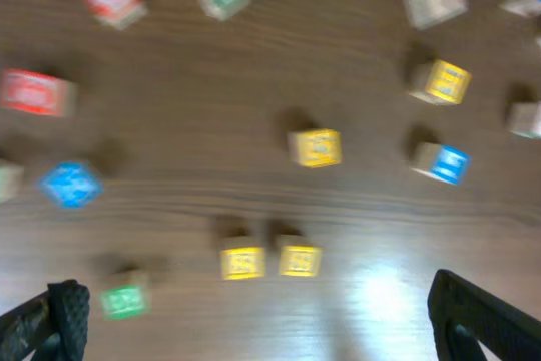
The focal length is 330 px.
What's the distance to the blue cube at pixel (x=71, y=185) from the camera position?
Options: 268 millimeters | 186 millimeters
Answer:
268 millimeters
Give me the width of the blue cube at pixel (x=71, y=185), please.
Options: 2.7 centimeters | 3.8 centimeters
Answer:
3.8 centimeters
